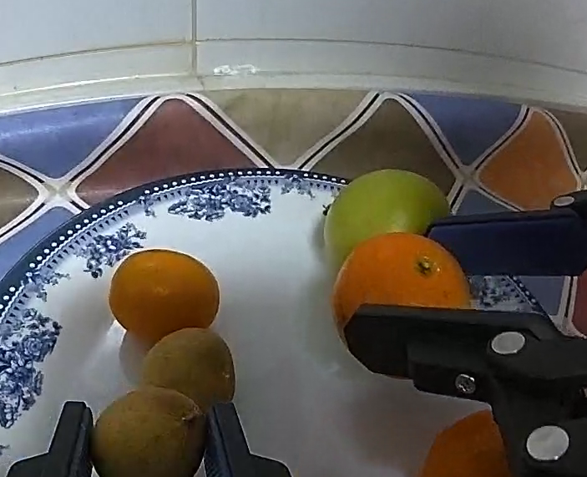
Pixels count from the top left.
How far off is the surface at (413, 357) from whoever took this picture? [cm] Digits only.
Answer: 11.0
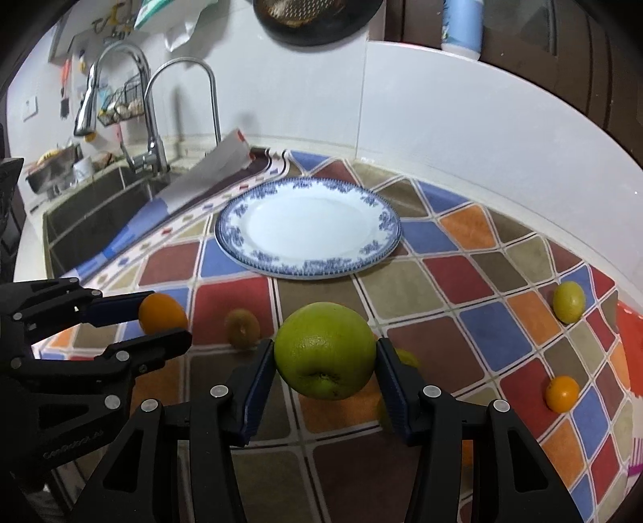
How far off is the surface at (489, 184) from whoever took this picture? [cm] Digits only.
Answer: 28.6
